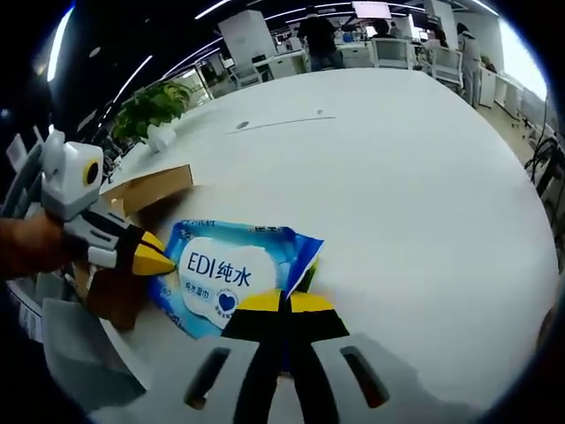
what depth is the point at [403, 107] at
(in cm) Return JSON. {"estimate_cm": 31.4}
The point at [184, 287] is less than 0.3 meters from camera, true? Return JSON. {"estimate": true}
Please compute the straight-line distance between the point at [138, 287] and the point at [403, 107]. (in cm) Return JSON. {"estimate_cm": 62.0}
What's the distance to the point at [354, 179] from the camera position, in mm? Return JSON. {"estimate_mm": 224}
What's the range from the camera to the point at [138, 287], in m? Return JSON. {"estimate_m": 0.199}
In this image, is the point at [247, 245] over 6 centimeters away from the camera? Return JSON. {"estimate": true}
